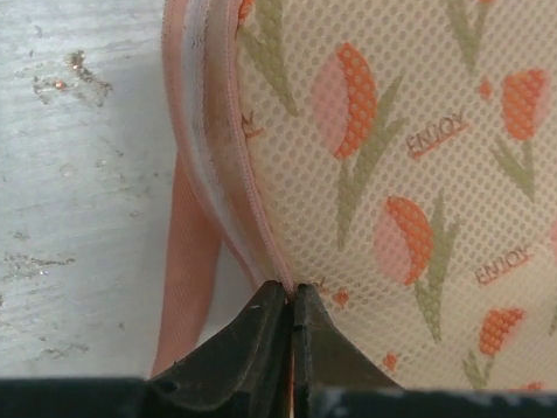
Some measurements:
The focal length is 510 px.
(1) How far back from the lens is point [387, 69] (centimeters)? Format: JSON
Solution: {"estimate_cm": 14.6}
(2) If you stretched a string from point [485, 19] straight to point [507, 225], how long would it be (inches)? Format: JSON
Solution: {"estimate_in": 2.6}
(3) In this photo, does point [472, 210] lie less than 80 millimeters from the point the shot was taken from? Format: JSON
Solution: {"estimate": false}
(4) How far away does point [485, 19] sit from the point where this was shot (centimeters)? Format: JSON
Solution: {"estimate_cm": 15.1}
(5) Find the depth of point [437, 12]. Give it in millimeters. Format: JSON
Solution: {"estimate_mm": 146}
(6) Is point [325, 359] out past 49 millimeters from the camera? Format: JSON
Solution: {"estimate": true}
